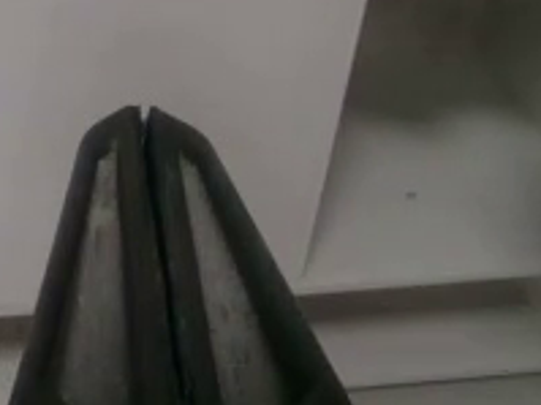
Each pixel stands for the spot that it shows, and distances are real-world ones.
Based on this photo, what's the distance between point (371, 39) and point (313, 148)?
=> Approx. 0.347 m
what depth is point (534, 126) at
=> Approx. 0.865 m
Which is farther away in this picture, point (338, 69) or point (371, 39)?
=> Point (371, 39)
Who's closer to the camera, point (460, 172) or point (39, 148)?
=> Point (39, 148)
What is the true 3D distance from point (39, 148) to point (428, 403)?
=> Approx. 0.459 m
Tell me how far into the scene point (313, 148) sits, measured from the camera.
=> Approx. 0.592 m
